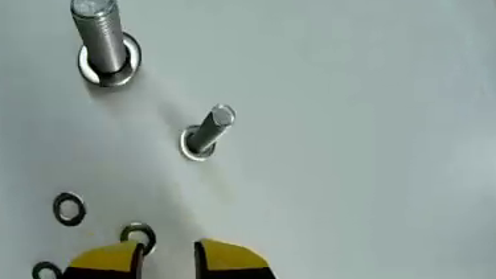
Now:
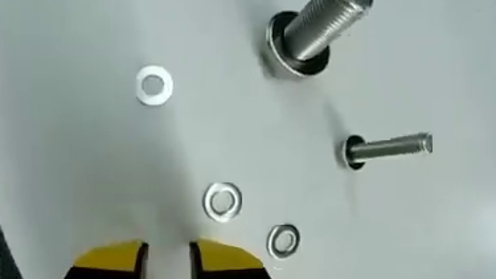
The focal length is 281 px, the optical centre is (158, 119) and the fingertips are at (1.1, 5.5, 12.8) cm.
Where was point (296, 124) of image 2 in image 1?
[127, 130]
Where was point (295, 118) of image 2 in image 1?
[127, 124]
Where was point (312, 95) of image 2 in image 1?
[143, 99]
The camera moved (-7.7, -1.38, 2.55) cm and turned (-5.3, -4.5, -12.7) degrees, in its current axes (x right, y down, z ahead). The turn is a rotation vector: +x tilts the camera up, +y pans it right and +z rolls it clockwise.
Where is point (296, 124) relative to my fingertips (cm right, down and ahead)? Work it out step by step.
Same point in image 1: (127, 130)
Lens distortion: too large to triangulate
Depth ≈ 13.6 cm
Right of the camera ≈ 7.3 cm
Down from the camera ≈ 0.3 cm
From the fingertips = (right, down, depth) - fingertips = (7.3, 0.3, 13.6) - (1.1, 5.5, 12.8) = (6.2, -5.2, 0.8) cm
Between the fingers? no
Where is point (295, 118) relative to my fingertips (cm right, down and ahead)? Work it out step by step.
Same point in image 1: (127, 124)
Lens distortion: too large to triangulate
Depth ≈ 13.7 cm
Right of the camera ≈ 7.3 cm
Down from the camera ≈ -0.1 cm
From the fingertips = (right, down, depth) - fingertips = (7.3, -0.1, 13.7) - (1.1, 5.5, 12.8) = (6.2, -5.6, 0.9) cm
Between the fingers? no
